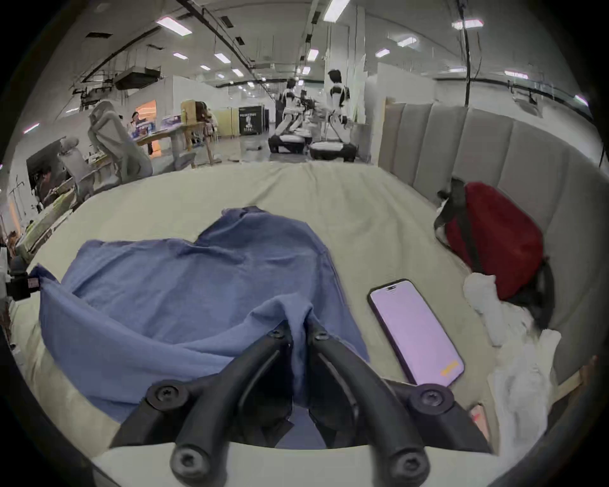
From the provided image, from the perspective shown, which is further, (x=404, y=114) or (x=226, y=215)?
(x=404, y=114)

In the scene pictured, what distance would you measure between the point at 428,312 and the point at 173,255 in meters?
0.408

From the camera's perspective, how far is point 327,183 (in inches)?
22.19

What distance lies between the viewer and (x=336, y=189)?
521 mm

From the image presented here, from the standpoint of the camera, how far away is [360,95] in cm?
244.1

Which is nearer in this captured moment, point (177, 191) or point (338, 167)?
point (177, 191)

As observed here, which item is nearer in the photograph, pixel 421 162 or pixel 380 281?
pixel 380 281

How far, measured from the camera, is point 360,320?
20.1cm

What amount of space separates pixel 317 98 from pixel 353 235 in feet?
8.348

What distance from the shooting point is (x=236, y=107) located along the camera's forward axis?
5619mm

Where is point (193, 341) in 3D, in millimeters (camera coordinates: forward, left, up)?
(155, 123, -107)

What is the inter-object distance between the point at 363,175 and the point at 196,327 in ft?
2.334

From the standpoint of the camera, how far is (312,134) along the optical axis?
348.5 centimetres

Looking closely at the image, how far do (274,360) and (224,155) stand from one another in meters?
4.120

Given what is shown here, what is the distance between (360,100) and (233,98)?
19.161ft

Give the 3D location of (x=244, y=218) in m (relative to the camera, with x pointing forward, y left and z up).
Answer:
(0.293, 0.101, 0.042)

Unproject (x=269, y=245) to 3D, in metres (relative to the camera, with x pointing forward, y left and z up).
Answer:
(0.285, 0.056, -0.003)

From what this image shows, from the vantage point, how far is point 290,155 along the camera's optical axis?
3154 millimetres

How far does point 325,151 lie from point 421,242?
2.463 metres

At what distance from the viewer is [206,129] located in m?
1.516

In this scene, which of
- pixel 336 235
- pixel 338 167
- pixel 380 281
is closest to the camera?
pixel 380 281

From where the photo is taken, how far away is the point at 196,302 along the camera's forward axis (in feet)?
0.655

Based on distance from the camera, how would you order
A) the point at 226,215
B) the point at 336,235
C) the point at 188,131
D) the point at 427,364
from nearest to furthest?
1. the point at 427,364
2. the point at 226,215
3. the point at 336,235
4. the point at 188,131
